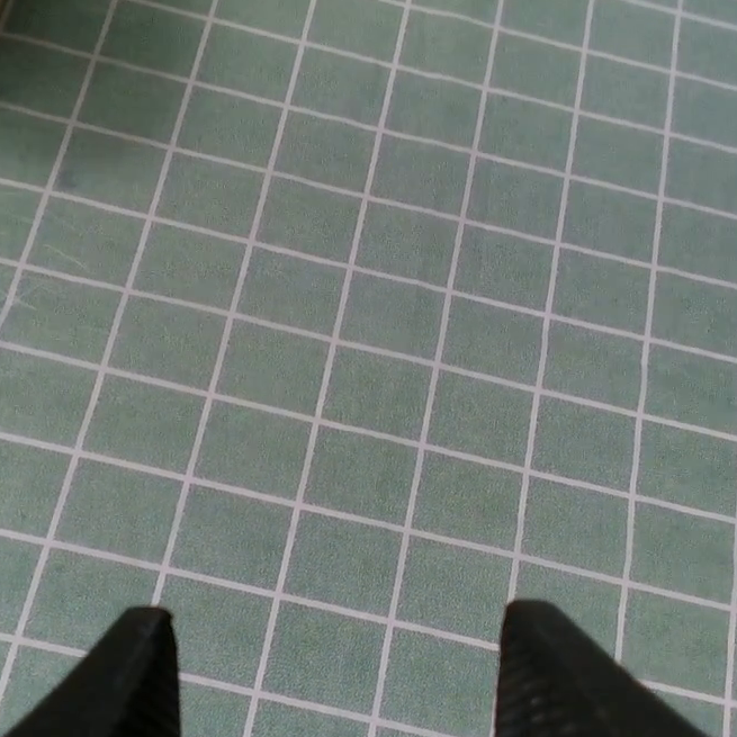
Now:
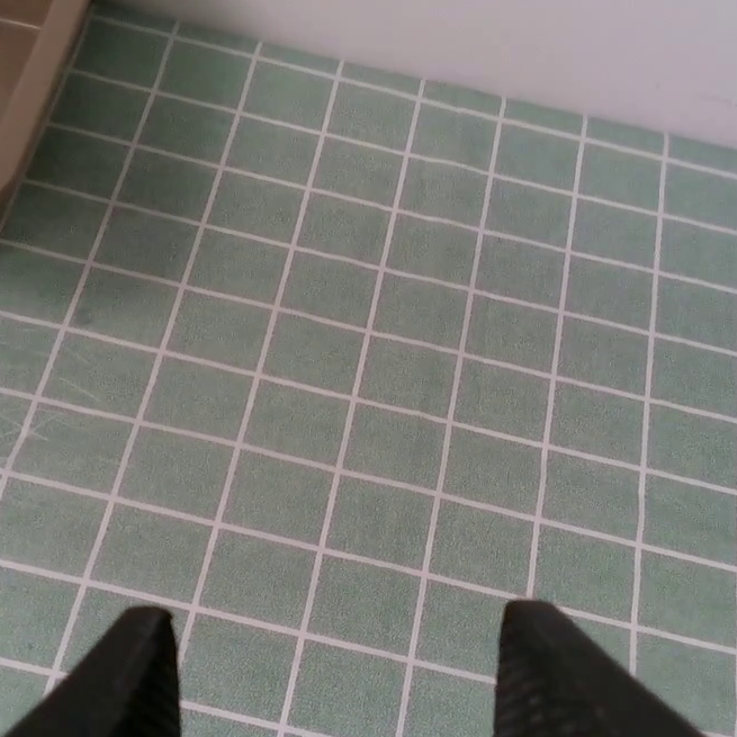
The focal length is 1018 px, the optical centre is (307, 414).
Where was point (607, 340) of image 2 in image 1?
[613, 205]
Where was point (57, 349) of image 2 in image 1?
[41, 214]
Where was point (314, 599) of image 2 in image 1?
[310, 470]
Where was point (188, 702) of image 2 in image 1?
[183, 571]
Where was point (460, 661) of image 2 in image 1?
[458, 532]
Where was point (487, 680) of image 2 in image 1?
[484, 549]
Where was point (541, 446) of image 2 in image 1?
[543, 315]
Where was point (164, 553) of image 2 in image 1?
[157, 424]
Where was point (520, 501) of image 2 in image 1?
[520, 371]
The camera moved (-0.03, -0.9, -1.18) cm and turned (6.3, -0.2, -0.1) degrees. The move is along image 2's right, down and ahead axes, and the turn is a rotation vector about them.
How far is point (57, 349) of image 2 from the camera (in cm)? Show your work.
In image 1: (41, 214)
Lens distortion: small
With the camera's turn undone = (41, 214) rotated by (-6.3, 0.2, 0.1) degrees = (49, 328)
Parallax in y = 328 - 349 = -21 px
Pixels from centre = 328 - 414 = -86 px
Depth = (focal length * move down - pixels from centre * move ahead) / parallax = (1018 * (-0.9) - (-86) * (-1.18)) / (-21) = (-916.2 - 101.48) / (-21) = -1017.68 / (-21) = 48.5 cm
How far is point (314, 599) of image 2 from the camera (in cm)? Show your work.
In image 1: (310, 470)
Lens distortion: small
With the camera's turn undone = (310, 470) rotated by (-6.3, 0.2, 0.1) degrees = (313, 583)
Parallax in y = 583 - 599 = -16 px
Pixels from centre = 583 - 414 = 169 px
Depth = (focal length * move down - pixels from centre * move ahead) / parallax = (1018 * (-0.9) - 169 * (-1.18)) / (-16) = (-916.2 - (-199.42)) / (-16) = -716.78 / (-16) = 44.8 cm
